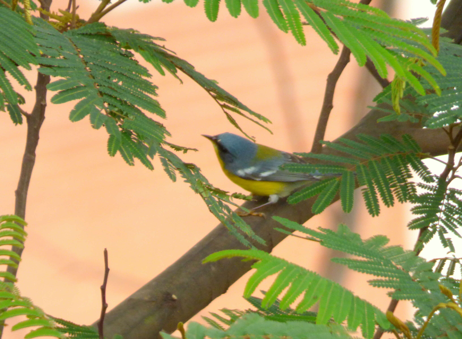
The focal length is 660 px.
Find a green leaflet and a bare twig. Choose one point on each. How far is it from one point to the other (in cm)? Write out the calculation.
Green leaflet: at (345, 36), depth ≈ 34.7 cm
Bare twig: at (30, 153), depth ≈ 42.8 cm
Difference across the image ≈ 19.9 cm
Depth difference = 42.8 - 34.7 = 8.1 cm
Total distance = √(difference across the image² + depth difference²) = √(19.9² + 8.1²) = 21.5 cm
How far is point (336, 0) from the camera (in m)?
0.354
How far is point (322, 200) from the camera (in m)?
0.531
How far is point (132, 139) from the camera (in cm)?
37.9
